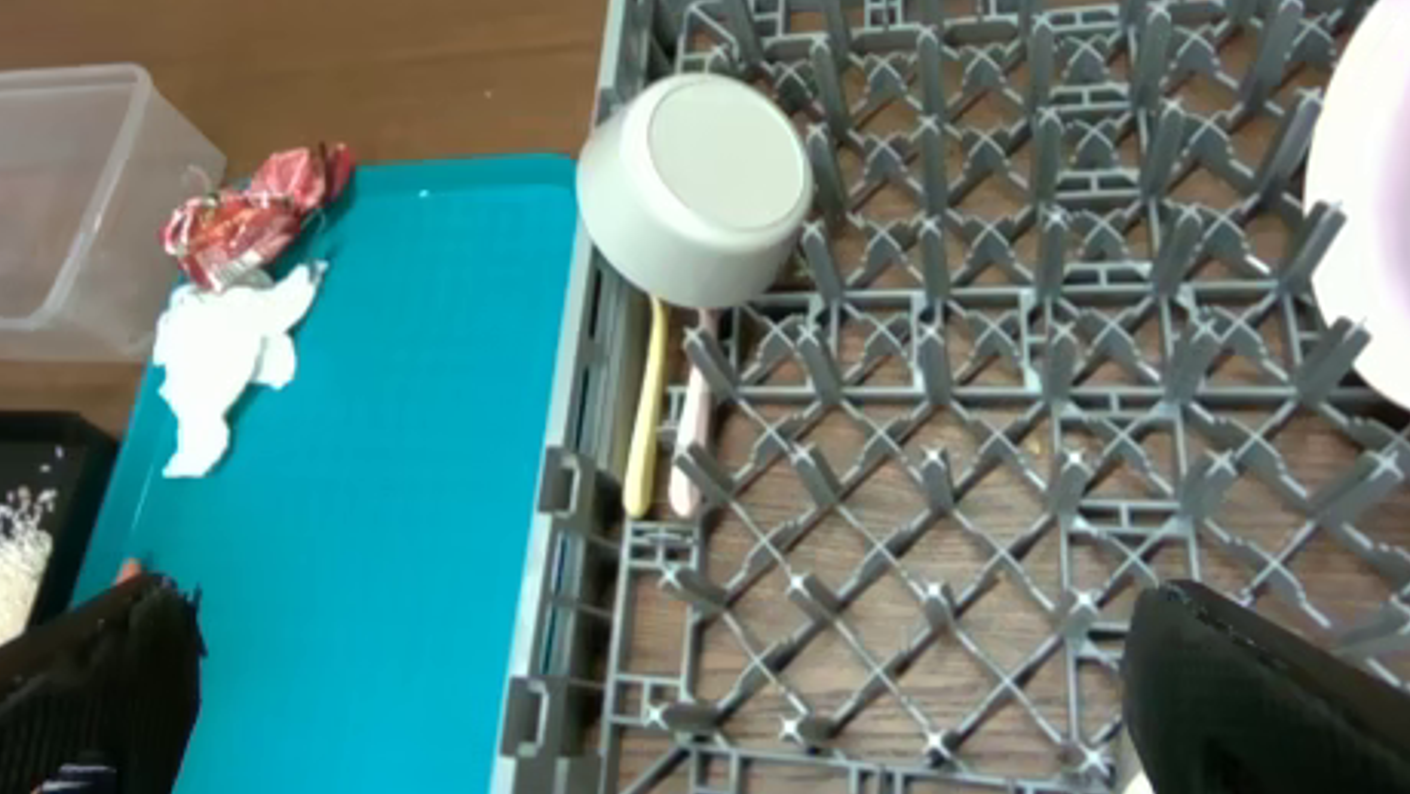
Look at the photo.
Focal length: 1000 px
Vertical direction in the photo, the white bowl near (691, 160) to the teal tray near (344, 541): down.
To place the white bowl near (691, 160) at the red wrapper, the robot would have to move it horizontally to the left in the image.
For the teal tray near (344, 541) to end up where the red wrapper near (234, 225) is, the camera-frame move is 90mm left, 179mm up and 66mm forward.
